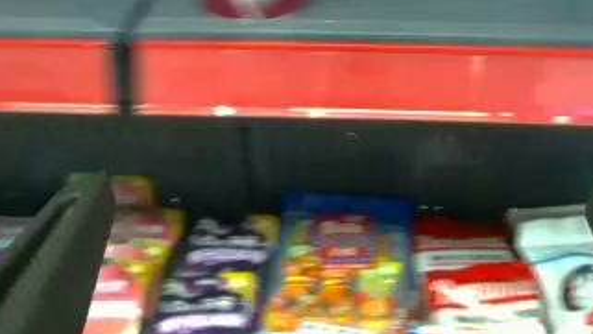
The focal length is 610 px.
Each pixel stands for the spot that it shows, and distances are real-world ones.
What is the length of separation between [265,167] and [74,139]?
250 millimetres

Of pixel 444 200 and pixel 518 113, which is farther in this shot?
pixel 444 200

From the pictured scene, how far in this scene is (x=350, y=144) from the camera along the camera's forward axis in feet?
2.540

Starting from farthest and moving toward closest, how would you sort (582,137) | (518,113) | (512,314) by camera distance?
(582,137) > (512,314) > (518,113)

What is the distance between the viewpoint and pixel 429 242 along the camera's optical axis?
75.6cm

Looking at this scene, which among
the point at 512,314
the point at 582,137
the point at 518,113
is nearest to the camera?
the point at 518,113

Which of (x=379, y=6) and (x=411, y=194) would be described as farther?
(x=411, y=194)

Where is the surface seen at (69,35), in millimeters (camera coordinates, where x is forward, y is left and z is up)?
(356, 128, 74)

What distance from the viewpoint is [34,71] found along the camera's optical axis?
360mm

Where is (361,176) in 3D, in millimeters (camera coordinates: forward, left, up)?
(799, -88, -13)

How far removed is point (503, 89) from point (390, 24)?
0.072 m

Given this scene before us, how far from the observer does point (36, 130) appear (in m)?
0.803

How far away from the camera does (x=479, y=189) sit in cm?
79.9

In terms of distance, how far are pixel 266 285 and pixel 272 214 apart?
0.434 ft

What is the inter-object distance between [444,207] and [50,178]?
0.540 m

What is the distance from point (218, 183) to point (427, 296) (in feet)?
1.029

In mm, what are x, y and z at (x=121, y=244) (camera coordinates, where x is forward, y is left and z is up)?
(750, 215, -97)

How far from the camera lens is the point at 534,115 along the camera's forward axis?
1.090 ft

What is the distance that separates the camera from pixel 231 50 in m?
0.345

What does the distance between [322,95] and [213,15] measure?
80 millimetres

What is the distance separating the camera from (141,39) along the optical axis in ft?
1.153

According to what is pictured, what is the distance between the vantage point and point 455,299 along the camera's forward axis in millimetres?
658

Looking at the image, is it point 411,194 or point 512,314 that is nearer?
point 512,314
